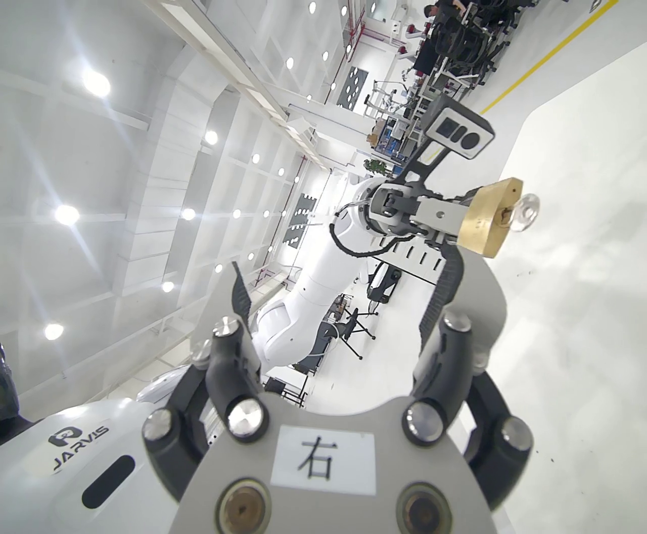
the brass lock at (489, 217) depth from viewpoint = 0.14 meters
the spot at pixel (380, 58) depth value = 5.80 meters
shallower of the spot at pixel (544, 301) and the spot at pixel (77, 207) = The spot at pixel (544, 301)
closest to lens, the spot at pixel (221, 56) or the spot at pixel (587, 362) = The spot at pixel (587, 362)
